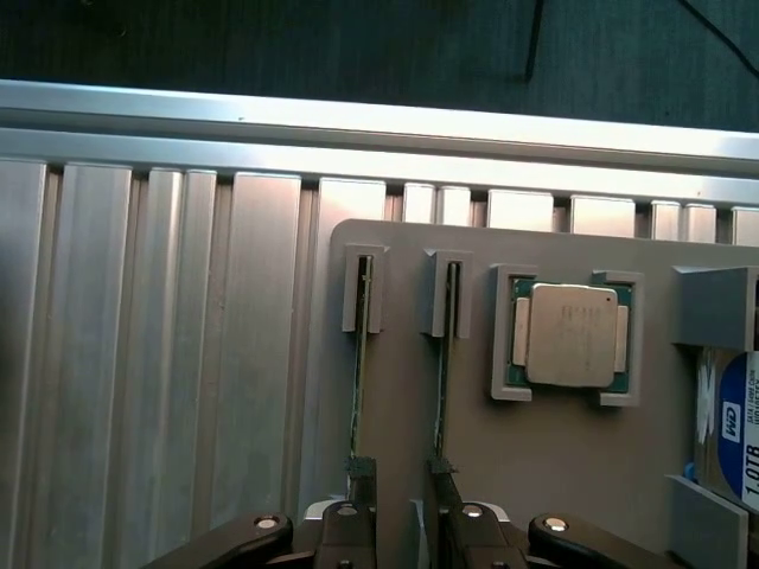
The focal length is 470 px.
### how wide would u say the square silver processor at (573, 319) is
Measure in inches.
1.5

